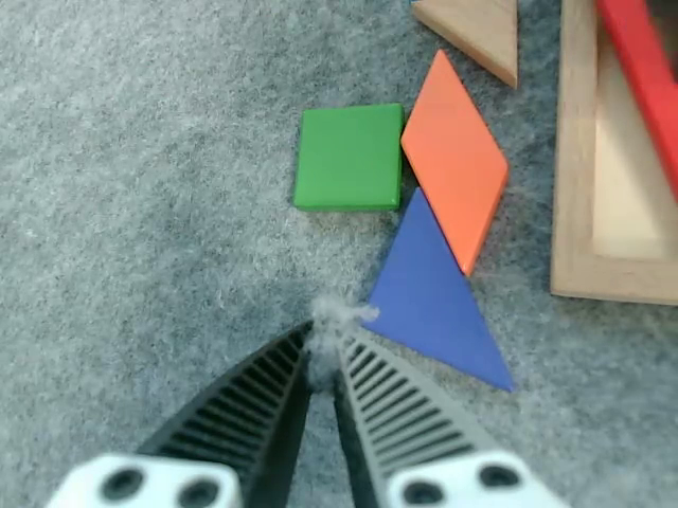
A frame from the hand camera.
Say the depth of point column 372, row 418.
Point column 372, row 418 sits about 9.2 centimeters away.
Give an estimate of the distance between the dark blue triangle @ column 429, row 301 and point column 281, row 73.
About 10.9 centimeters.
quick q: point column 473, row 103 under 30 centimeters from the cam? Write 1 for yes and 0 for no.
1
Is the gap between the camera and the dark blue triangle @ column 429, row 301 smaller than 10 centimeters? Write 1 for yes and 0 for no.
0
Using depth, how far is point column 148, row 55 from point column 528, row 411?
It's about 20.9 centimeters.
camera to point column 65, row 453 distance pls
Estimated at 18.6 centimeters.
